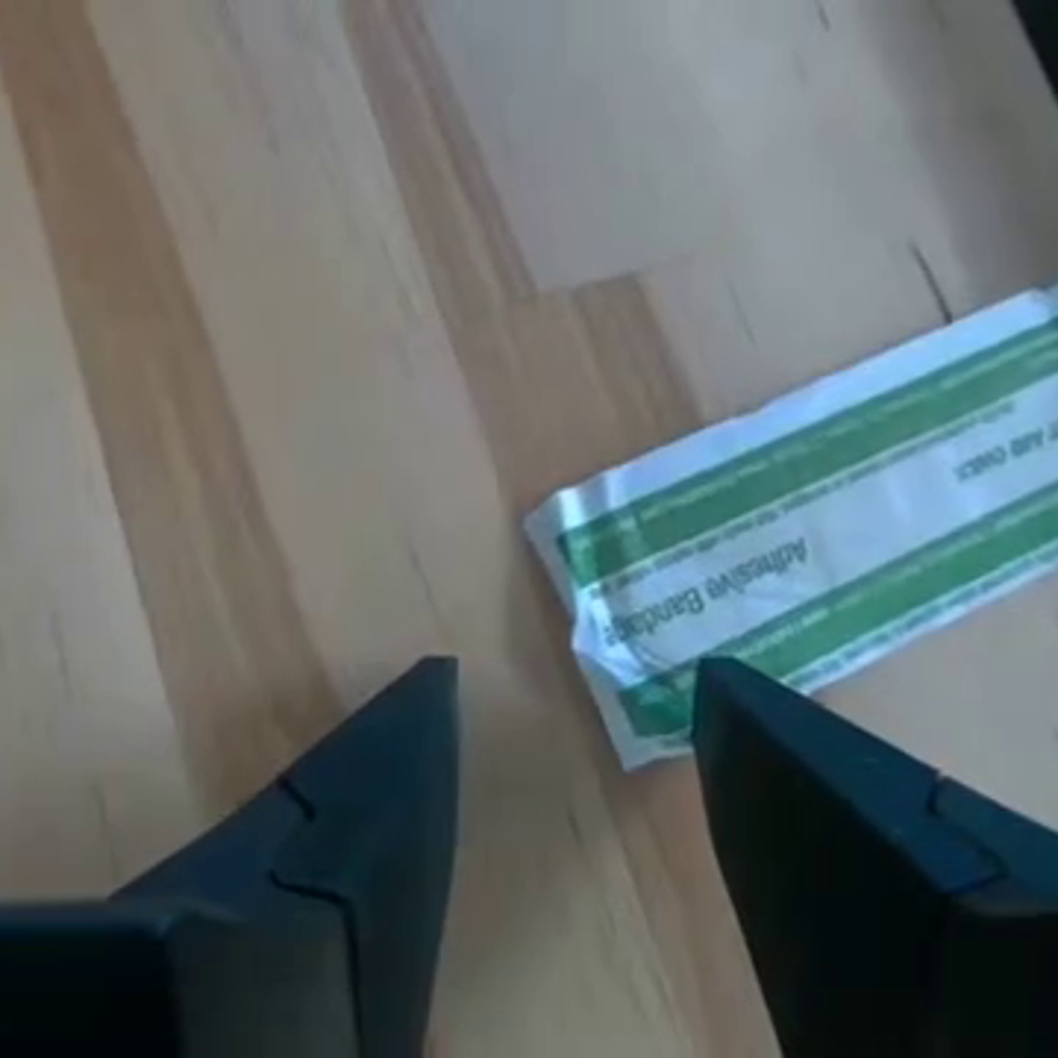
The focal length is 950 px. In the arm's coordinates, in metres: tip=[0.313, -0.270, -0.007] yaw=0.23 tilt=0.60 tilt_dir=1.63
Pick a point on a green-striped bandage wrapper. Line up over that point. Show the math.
Green-striped bandage wrapper: at (868, 515)
Going straight down, the gripper lands at: (590, 690)
Offset right in the picture ≈ 0.035 m
Offset up in the picture ≈ 0.022 m
Picture right, in the arm's axes = (cos(yaw), sin(yaw)) = (cos(0.23), sin(0.23)) = (0.974, 0.228)
Picture up, in the arm's axes = (-sin(yaw), cos(yaw)) = (-0.228, 0.974)
Move = offset right × picture right + offset up × picture up = 0.035 × (0.974, 0.228) + 0.022 × (-0.228, 0.974) = (0.029, 0.029) m
Target = tip + move = (0.313, -0.270) + (0.029, 0.029) = (0.342, -0.241) m
Distance to move = √(0.029² + 0.029²) = 0.041 m
Lined up before moving (within 0.02 m)? 0.041 ≥ 0.02, so no
